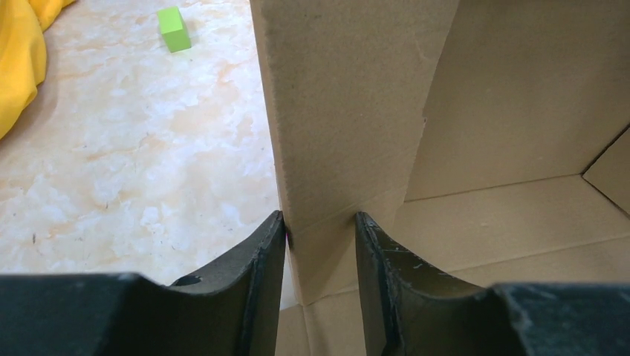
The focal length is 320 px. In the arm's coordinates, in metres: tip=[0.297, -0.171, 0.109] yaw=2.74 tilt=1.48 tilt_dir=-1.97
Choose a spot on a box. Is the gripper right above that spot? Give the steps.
Box: at (486, 77)
Going straight down, the gripper lands at: (320, 219)
Offset right in the picture ≈ 0.086 m
Offset up in the picture ≈ 0.067 m
Picture right, in the arm's axes = (cos(yaw), sin(yaw)) = (cos(2.74), sin(2.74)) = (-0.920, 0.391)
Picture up, in the arm's axes = (-sin(yaw), cos(yaw)) = (-0.391, -0.920)
Move = offset right × picture right + offset up × picture up = 0.086 × (-0.920, 0.391) + 0.067 × (-0.391, -0.920) = (-0.105, -0.028) m
Goal = tip + move = (0.297, -0.171) + (-0.105, -0.028) = (0.192, -0.199) m
Distance to move = √((-0.105)² + (-0.028)²) = 0.109 m
Lined up (within 0.02 m)? 0.109 ≥ 0.02, so no
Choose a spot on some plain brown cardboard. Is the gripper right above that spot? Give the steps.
Plain brown cardboard: at (607, 174)
Going straight down, the gripper lands at: (320, 219)
Offset right in the picture ≈ 0.219 m
Offset up in the picture ≈ 0.073 m
Picture right, in the arm's axes = (cos(yaw), sin(yaw)) = (cos(2.74), sin(2.74)) = (-0.920, 0.391)
Picture up, in the arm's axes = (-sin(yaw), cos(yaw)) = (-0.391, -0.920)
Move = offset right × picture right + offset up × picture up = 0.219 × (-0.920, 0.391) + 0.073 × (-0.391, -0.920) = (-0.230, 0.018) m
Goal = tip + move = (0.297, -0.171) + (-0.230, 0.018) = (0.067, -0.153) m
Distance to move = √((-0.230)² + 0.018²) = 0.231 m
Lined up (within 0.02 m)? 0.231 ≥ 0.02, so no
